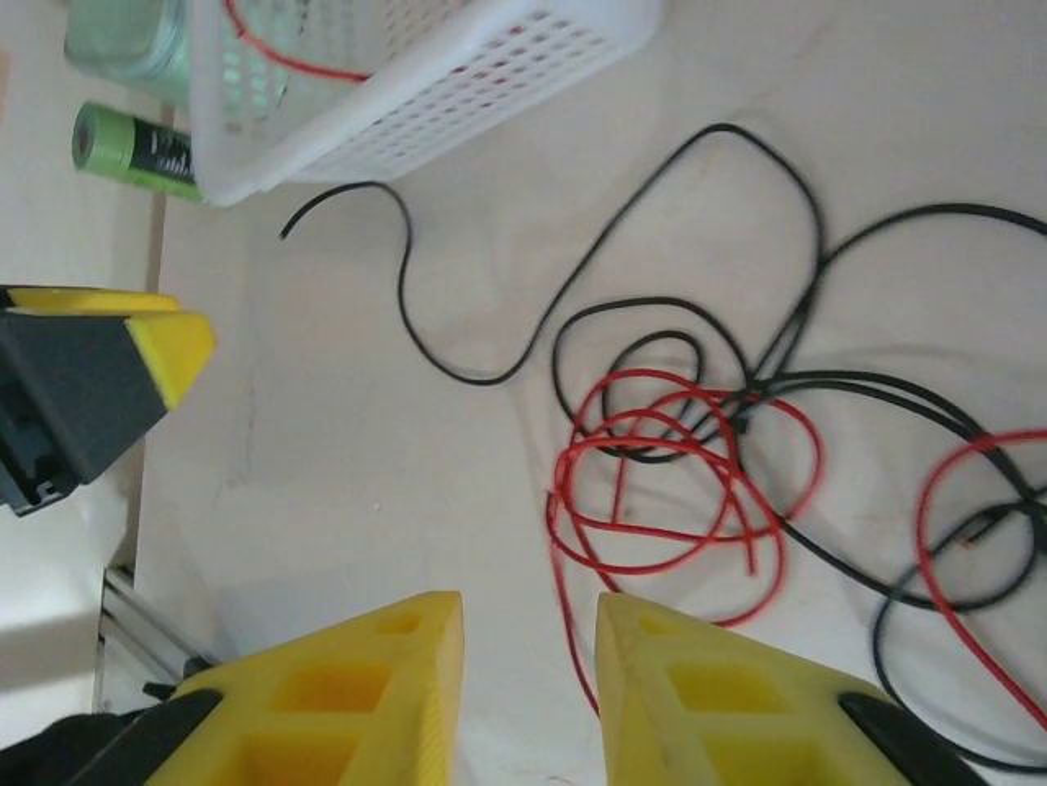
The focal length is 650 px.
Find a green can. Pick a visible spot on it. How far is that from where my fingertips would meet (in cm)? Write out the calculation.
Where the fingertips would meet: pixel (529, 623), depth: about 9.4 cm
Green can: pixel (118, 146), depth: about 44.6 cm
Ahead = object depth - fingertip depth = 44.6 - 9.4 = 35.2 cm
Right of the fingertips: about -28.3 cm
Down from the fingertips: about -20.6 cm
Straight-line distance = sqrt(ahead^2 + right^2 + down^2) = sqrt(35.2^2 + (-28.3)^2 + (-20.6)^2) = 49.6 cm
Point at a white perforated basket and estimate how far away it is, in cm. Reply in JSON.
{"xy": [314, 140], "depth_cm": 26.5}
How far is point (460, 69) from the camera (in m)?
0.26
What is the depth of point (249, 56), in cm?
35.5
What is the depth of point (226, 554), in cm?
51.1
